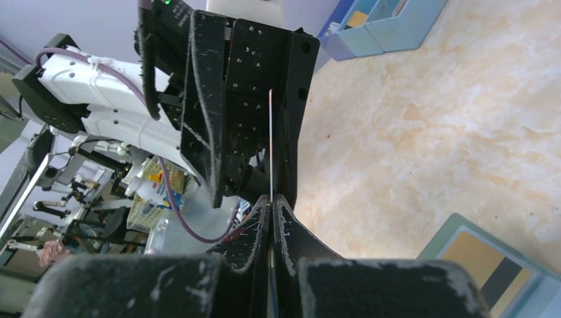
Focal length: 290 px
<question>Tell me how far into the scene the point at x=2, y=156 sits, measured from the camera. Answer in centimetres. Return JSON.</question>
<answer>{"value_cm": 265.4}</answer>
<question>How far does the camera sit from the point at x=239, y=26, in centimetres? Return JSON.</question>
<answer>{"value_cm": 19.0}</answer>
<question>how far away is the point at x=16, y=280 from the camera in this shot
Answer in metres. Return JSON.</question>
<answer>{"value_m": 3.053}</answer>
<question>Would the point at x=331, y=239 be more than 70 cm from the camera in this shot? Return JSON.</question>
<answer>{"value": false}</answer>
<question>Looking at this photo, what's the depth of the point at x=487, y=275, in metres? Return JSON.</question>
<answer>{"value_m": 0.231}</answer>
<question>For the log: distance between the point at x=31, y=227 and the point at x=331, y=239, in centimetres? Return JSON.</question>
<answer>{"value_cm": 342.3}</answer>
